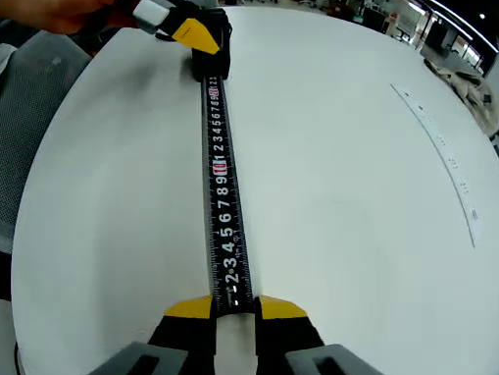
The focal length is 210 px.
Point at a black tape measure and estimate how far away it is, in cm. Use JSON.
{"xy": [231, 291], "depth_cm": 11.3}
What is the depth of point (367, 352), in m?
0.10
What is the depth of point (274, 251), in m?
0.14
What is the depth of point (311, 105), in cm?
20.4
